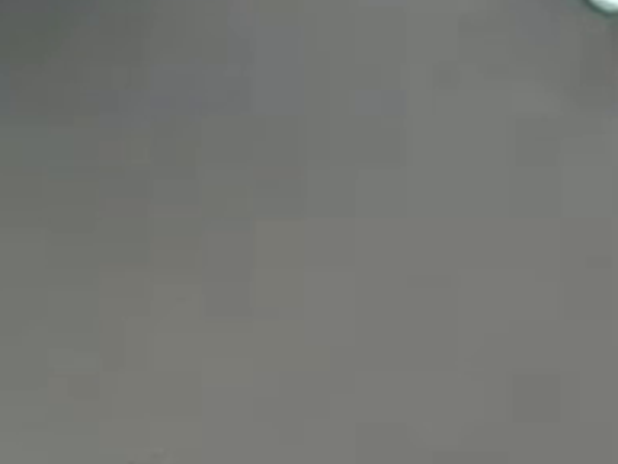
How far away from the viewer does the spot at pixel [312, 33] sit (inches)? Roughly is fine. Approx. 15in.
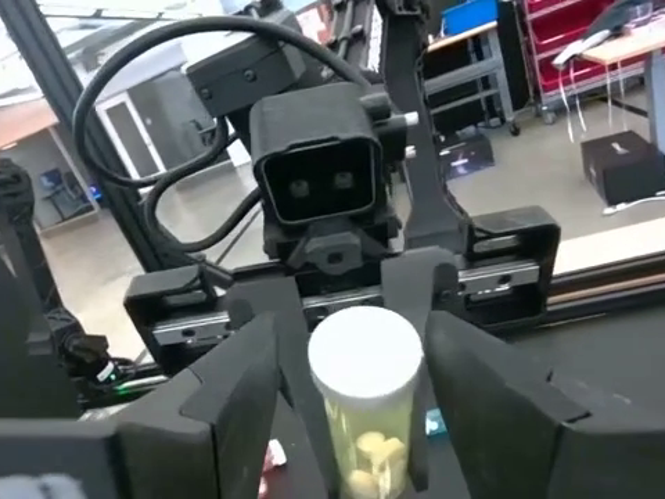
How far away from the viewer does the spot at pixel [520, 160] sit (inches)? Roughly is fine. Approx. 136in.
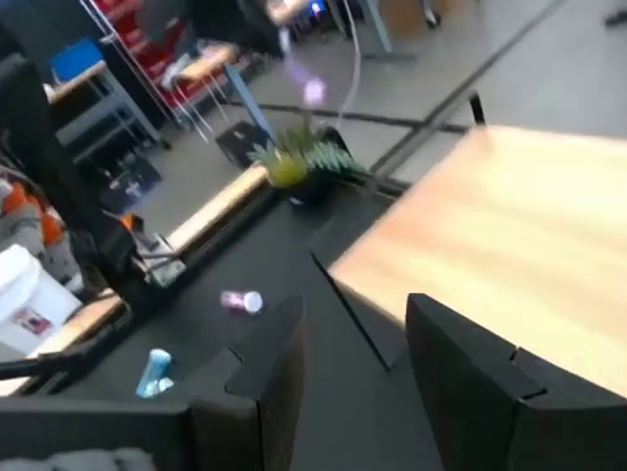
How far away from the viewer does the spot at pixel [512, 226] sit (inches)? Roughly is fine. Approx. 11in.
